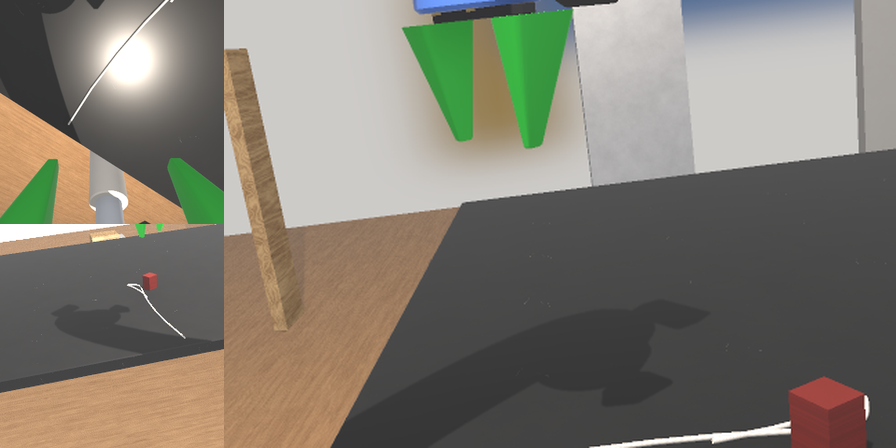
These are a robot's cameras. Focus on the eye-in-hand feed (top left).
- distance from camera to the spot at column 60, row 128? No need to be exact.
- The spot at column 60, row 128 sits about 34 centimetres away.
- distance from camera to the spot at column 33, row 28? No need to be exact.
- The spot at column 33, row 28 sits about 25 centimetres away.
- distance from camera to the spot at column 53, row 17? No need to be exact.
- The spot at column 53, row 17 sits about 24 centimetres away.
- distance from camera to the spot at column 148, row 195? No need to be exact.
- The spot at column 148, row 195 sits about 170 centimetres away.
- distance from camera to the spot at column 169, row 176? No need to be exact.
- The spot at column 169, row 176 sits about 43 centimetres away.
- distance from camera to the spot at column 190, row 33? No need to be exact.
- The spot at column 190, row 33 sits about 28 centimetres away.
